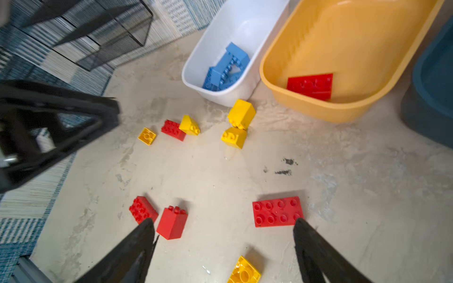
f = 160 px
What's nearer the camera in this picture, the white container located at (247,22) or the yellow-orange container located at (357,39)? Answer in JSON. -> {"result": "yellow-orange container"}
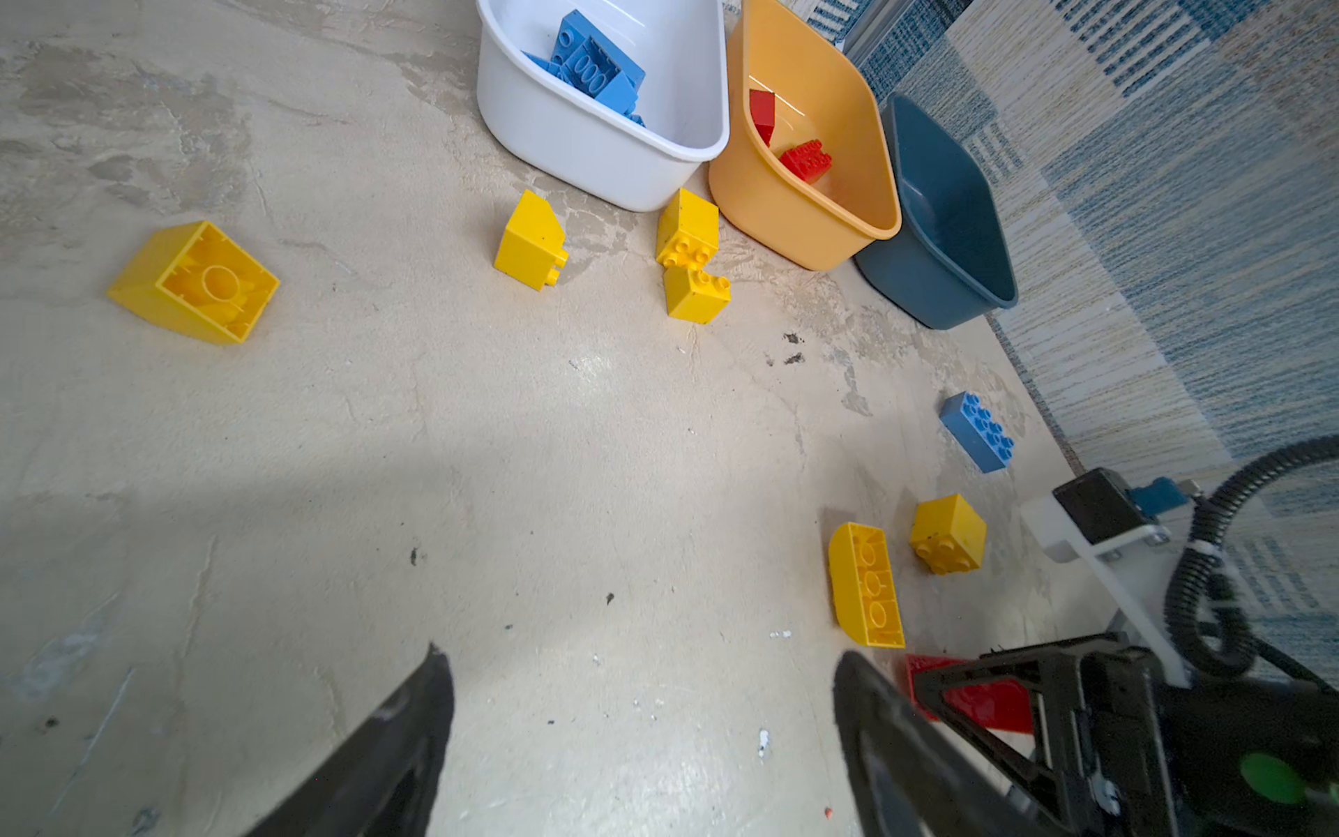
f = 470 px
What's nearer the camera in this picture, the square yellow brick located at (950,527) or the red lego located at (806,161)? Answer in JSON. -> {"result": "square yellow brick"}
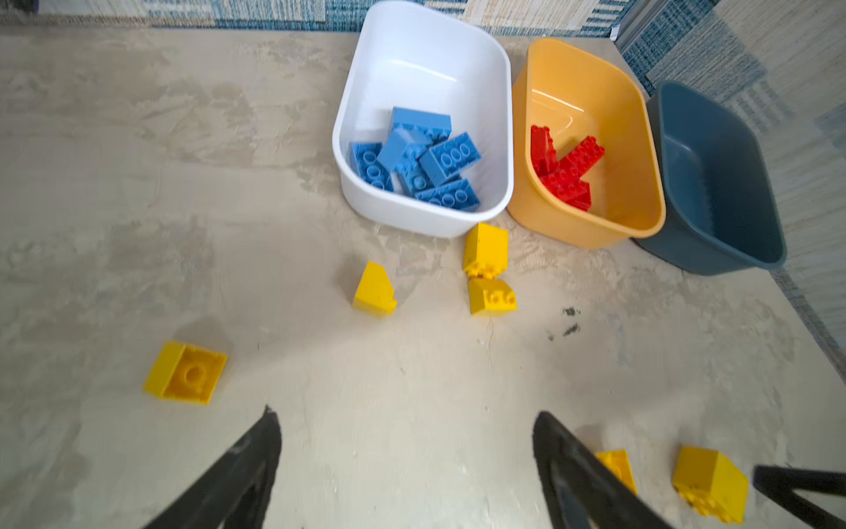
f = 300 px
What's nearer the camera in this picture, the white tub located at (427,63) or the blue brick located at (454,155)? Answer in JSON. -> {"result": "blue brick"}
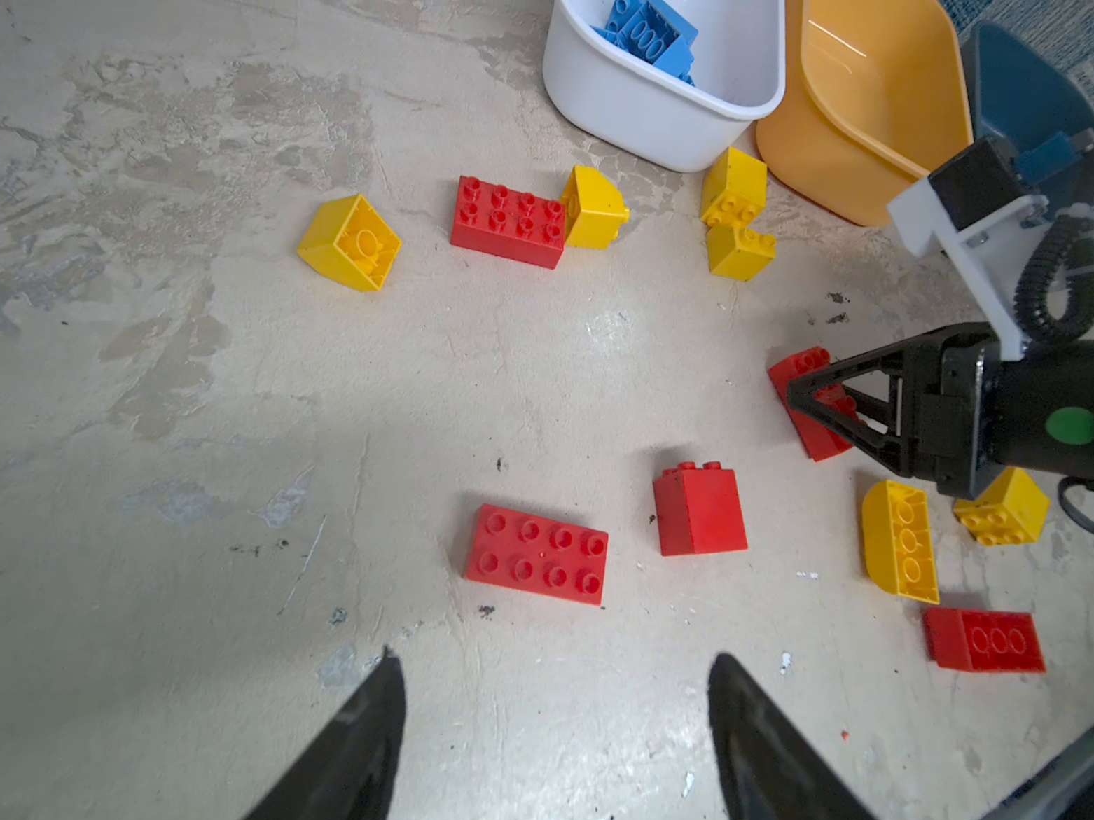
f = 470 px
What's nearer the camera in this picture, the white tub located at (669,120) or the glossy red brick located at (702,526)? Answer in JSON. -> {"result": "glossy red brick"}
